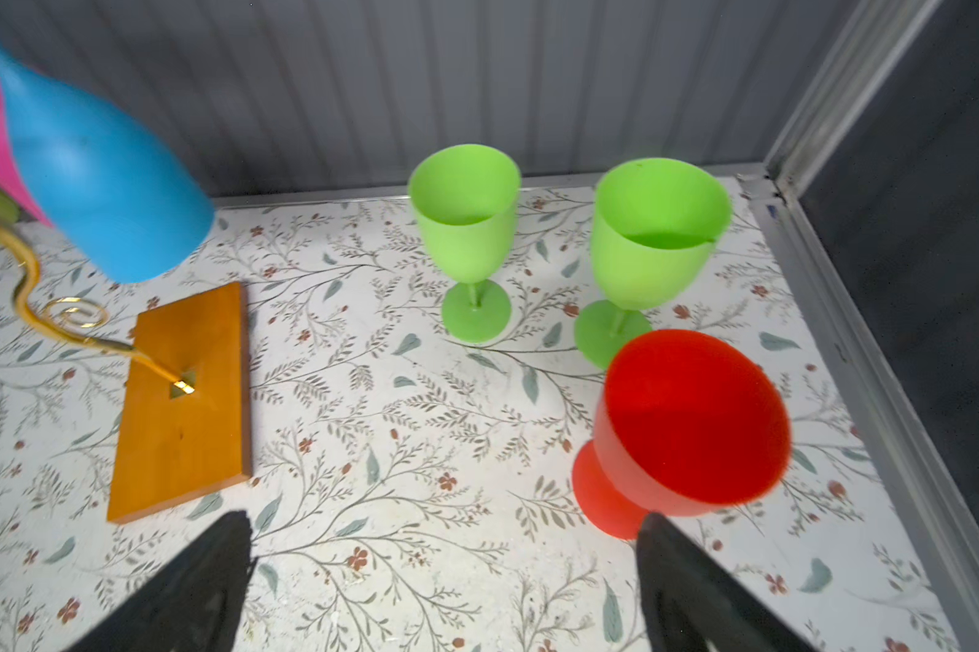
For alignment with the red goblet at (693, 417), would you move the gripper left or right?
right

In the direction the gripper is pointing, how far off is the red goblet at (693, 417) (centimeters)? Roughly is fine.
14 centimeters

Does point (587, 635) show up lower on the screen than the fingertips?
yes

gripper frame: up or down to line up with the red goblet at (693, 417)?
down

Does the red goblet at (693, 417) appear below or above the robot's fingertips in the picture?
above

